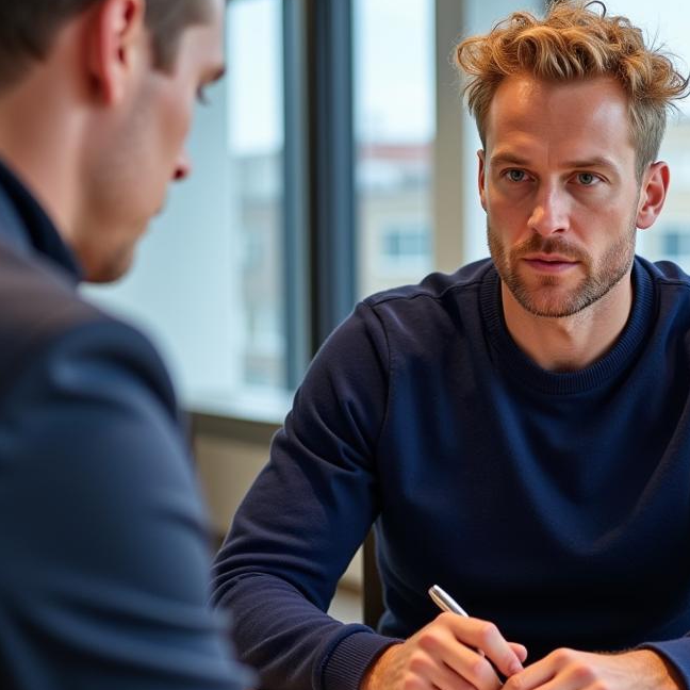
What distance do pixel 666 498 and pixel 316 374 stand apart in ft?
1.48

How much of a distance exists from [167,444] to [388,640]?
78 centimetres

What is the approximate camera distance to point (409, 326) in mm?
1811

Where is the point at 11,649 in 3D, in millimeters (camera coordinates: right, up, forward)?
(-141, -128, 601)

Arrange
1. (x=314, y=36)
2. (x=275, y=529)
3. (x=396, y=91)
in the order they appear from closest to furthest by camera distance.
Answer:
(x=275, y=529) → (x=314, y=36) → (x=396, y=91)

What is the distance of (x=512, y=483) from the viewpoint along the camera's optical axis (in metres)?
1.68

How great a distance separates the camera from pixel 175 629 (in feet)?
2.07

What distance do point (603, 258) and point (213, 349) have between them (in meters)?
5.59

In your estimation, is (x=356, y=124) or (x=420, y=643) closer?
(x=420, y=643)

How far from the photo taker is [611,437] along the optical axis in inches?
66.8

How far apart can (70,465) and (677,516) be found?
46.0 inches

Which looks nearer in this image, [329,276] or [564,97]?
[564,97]

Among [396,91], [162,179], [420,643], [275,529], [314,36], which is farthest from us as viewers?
[396,91]

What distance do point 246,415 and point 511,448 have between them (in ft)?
14.7

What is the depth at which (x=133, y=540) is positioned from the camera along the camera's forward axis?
622 millimetres

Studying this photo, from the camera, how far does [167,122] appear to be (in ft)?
2.76

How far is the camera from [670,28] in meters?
5.24

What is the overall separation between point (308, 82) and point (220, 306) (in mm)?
2006

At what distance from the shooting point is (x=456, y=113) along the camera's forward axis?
594 cm

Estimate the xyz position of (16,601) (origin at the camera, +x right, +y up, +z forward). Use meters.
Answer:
(-0.14, -0.11, 0.60)

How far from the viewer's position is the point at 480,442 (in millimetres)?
1723

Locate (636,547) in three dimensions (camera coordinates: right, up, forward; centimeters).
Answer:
(34, -24, 164)
